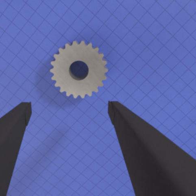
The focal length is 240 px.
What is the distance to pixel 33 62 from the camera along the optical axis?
0.179 m

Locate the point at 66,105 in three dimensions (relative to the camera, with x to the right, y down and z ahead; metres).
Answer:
(-0.025, 0.006, 0.189)

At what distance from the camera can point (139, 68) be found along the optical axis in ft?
0.601

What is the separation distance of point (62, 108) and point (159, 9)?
10.3 cm

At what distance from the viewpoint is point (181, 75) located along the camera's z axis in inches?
7.34

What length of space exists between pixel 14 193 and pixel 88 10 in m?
0.170

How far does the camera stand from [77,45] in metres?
0.160

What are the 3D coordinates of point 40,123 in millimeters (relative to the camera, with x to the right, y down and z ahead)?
(-48, 21, 192)

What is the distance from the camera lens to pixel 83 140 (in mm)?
198

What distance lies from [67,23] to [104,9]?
2.9cm

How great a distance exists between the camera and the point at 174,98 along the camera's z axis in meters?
0.191

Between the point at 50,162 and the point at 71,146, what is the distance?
2.4cm

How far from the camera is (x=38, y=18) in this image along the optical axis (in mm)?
170

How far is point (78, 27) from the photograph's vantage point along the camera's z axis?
0.173m
